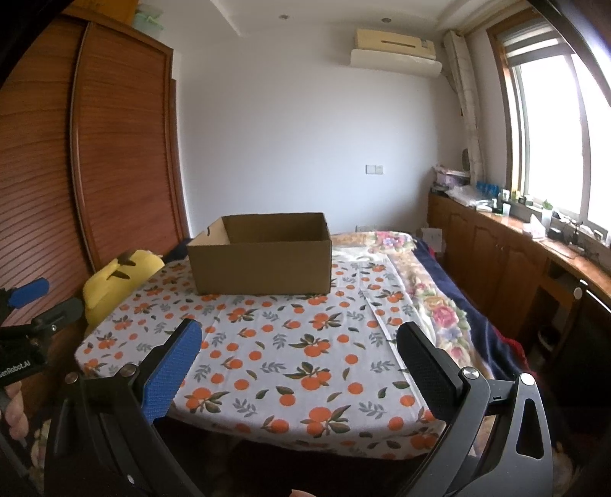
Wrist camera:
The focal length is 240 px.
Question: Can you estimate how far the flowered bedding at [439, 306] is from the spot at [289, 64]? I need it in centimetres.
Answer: 230.1 centimetres or so.

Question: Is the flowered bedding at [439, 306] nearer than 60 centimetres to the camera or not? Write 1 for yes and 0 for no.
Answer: 0

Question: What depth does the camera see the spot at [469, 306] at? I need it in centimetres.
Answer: I'd estimate 77.3 centimetres.

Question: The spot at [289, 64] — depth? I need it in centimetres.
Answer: It's 170.7 centimetres away.

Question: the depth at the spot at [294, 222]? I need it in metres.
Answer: Somewhere near 0.674 metres.

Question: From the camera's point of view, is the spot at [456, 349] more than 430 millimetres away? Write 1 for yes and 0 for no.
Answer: 1

